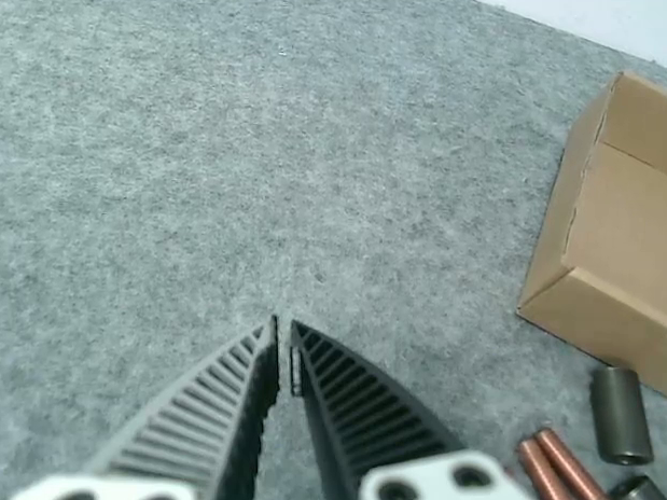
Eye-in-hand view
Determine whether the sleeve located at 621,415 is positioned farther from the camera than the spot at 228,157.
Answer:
no
